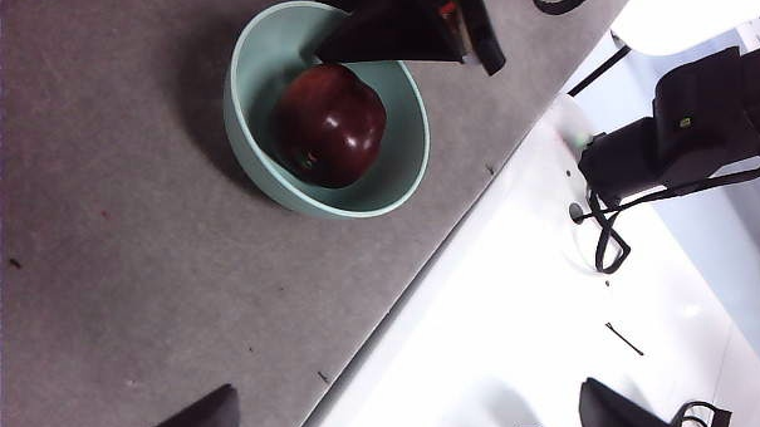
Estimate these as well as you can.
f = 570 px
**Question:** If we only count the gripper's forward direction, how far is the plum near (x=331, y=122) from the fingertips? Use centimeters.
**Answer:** Still 20.6 cm.

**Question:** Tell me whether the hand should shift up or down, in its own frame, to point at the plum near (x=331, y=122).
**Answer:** The gripper should go up.

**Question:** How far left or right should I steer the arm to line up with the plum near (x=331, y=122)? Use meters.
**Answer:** About 0.044 m to the left, I think.

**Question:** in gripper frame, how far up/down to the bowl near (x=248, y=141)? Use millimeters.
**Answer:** Go 30 mm up.

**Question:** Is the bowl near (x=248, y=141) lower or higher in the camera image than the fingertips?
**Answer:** In the camera image, the bowl near (x=248, y=141) appears higher than the fingertips.

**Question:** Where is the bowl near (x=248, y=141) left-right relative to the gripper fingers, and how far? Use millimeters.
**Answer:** Best guess: 78 mm to the left.

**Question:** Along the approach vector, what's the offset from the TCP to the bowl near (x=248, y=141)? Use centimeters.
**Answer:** I'd say 16.7 cm.

